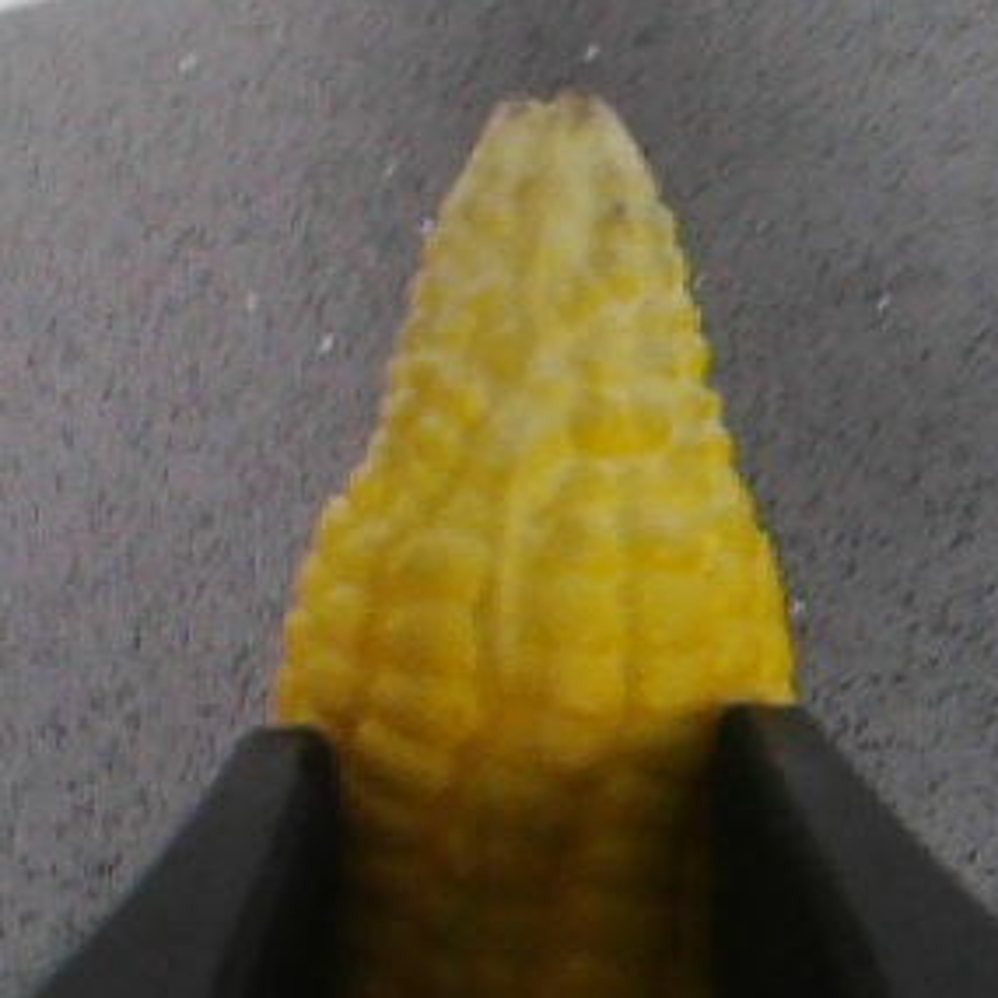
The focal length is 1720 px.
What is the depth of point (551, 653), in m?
0.109
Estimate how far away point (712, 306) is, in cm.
44.0
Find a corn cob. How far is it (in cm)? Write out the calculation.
Location: (541, 593)
Opposite edges: (278, 703), (719, 703)
Span in pixels = 719 - 278 = 441 px
Real span: about 3.0 cm
Distance = focal length * real span / span in pixels = 1720 * 3.0 / 441 = 11.7 cm
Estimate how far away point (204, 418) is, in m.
0.454
